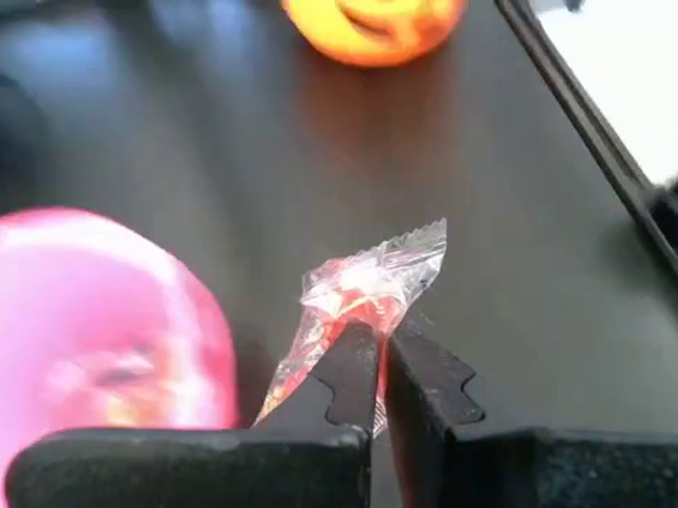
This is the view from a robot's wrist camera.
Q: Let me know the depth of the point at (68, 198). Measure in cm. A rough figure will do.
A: 35
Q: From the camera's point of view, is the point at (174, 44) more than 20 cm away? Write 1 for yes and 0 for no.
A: 1
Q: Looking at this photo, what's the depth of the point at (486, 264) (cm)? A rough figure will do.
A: 31
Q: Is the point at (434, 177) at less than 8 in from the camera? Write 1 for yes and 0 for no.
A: 0
